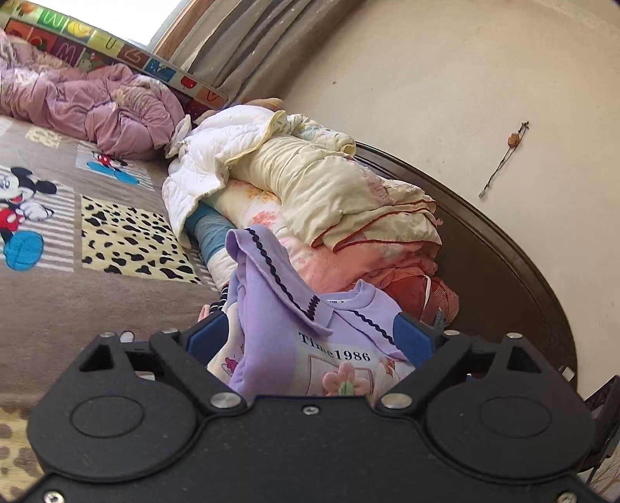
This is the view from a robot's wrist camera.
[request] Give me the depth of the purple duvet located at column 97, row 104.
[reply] 79.7 cm
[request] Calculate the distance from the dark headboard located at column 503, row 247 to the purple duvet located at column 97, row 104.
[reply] 159.4 cm
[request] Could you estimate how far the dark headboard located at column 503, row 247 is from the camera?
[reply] 80.6 cm
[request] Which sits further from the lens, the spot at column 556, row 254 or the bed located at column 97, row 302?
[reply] the spot at column 556, row 254
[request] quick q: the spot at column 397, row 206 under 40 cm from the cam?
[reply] no
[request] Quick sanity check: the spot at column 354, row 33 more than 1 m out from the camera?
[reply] yes
